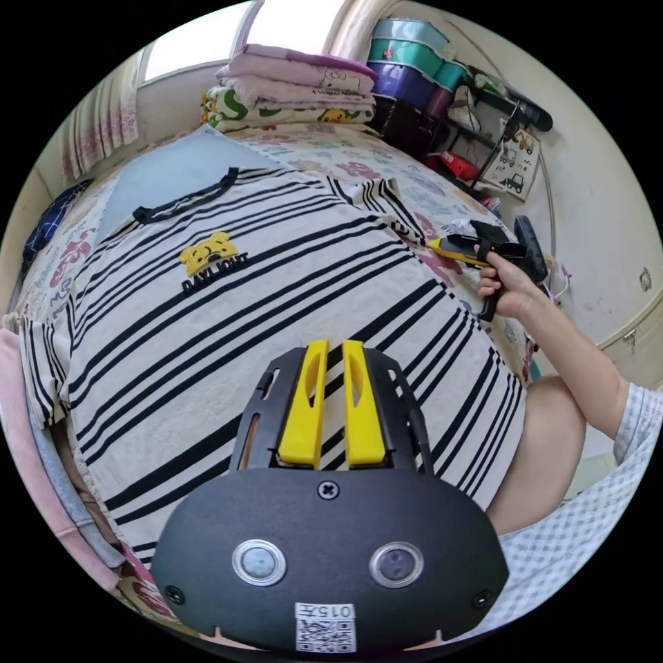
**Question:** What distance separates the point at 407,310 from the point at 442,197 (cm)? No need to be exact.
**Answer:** roughly 69 cm

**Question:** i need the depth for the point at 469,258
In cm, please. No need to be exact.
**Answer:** Maybe 30 cm.

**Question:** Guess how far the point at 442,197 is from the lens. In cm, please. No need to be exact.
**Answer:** 58 cm from the camera.

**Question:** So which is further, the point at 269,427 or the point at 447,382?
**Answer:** Looks like the point at 447,382.

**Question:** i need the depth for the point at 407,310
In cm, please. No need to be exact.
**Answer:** About 26 cm.

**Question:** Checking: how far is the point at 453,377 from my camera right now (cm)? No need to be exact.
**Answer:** 24 cm or so.

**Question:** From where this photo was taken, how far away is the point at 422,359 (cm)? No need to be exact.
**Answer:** 24 cm from the camera.

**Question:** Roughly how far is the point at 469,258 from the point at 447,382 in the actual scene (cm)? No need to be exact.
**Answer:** Somewhere around 25 cm.

